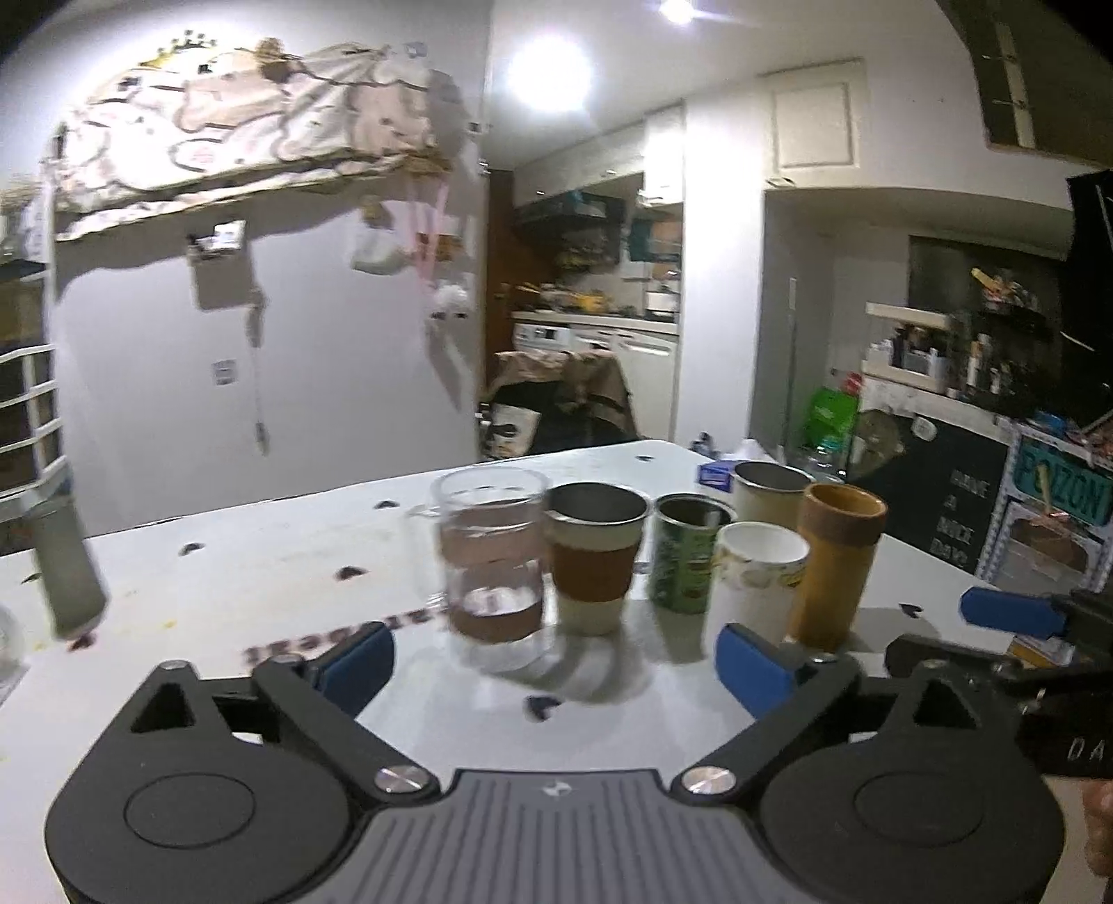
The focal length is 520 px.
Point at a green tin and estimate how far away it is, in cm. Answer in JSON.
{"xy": [686, 563], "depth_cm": 41.2}
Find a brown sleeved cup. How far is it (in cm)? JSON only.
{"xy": [840, 519], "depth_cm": 33.5}
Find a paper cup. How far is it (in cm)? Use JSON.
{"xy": [759, 560], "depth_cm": 30.5}
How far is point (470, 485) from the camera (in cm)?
35.3
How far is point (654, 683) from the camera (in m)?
0.347
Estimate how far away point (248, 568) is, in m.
0.468
